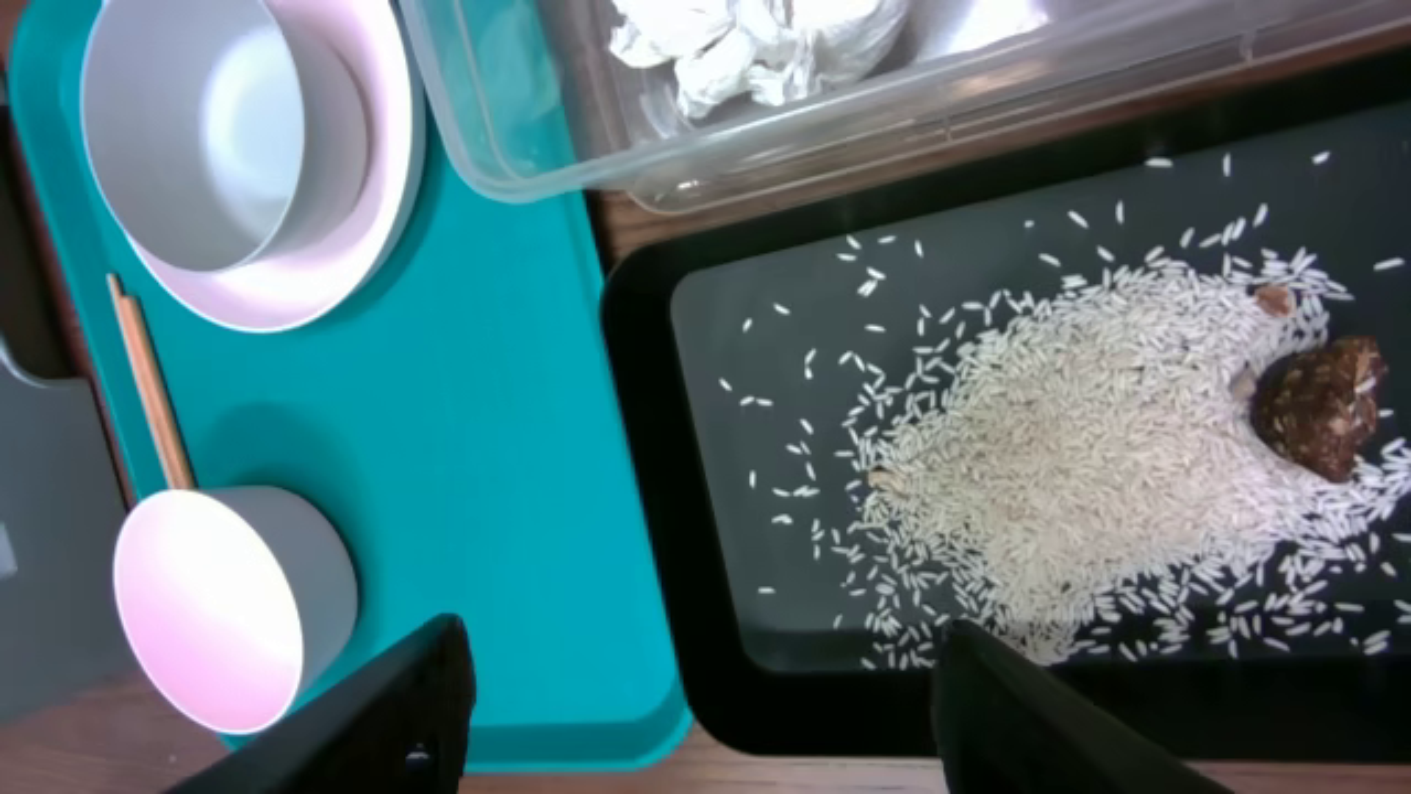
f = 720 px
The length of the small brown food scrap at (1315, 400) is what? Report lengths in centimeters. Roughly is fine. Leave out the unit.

4

